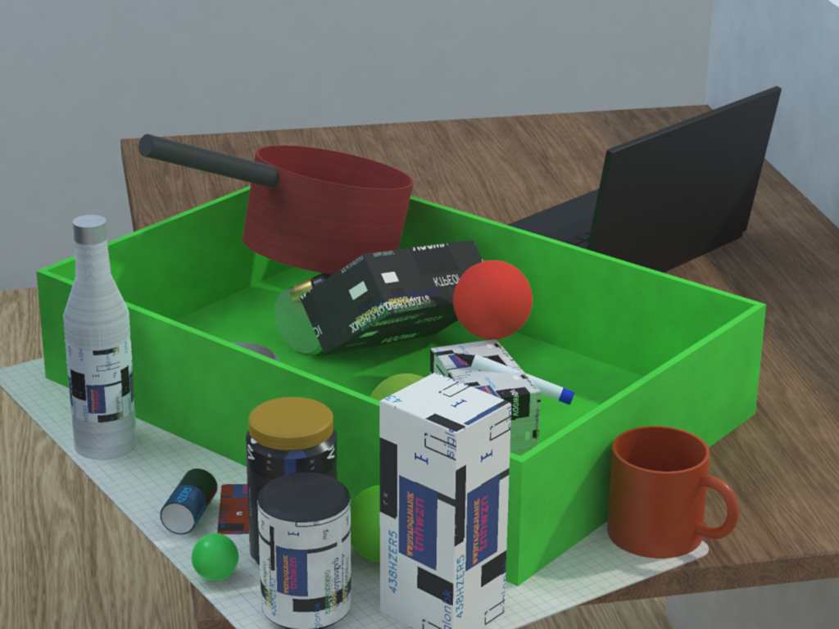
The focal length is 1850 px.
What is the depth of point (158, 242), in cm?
196.1
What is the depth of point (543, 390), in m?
1.749
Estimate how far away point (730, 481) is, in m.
1.721
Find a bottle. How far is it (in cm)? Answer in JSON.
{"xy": [98, 350], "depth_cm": 169.6}
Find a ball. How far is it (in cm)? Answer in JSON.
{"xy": [215, 557], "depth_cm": 153.7}
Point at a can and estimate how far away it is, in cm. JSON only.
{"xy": [305, 550], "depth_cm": 145.7}
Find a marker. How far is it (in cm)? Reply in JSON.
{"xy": [502, 368], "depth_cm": 175.3}
